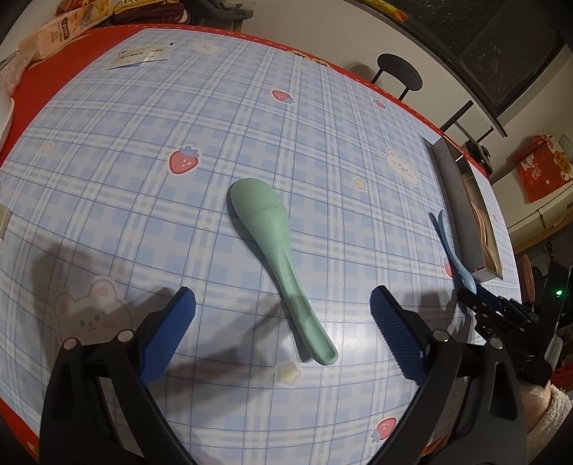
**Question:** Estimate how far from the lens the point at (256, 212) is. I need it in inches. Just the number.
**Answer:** 6.0

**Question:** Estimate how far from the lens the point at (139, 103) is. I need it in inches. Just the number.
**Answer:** 6.7

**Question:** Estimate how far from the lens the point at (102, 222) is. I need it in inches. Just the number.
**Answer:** 4.8

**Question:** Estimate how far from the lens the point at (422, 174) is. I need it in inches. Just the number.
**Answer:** 11.9

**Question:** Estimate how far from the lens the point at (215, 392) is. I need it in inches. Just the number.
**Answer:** 4.3

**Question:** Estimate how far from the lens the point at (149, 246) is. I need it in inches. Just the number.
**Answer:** 5.2

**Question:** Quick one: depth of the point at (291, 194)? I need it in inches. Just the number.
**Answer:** 7.5

